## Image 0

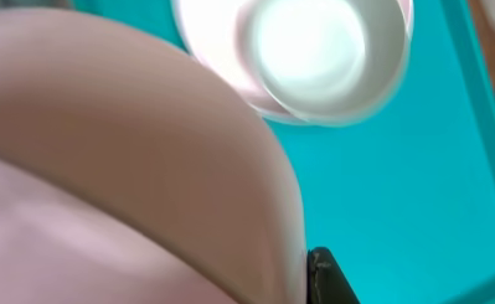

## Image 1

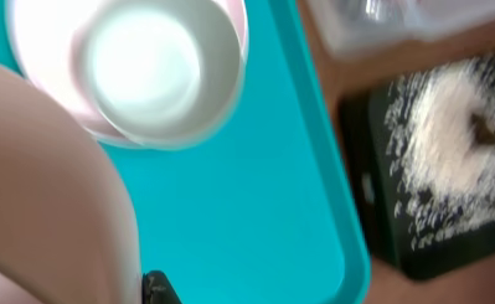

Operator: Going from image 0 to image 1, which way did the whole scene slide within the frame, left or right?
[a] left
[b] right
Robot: a
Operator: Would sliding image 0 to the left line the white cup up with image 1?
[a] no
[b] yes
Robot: b
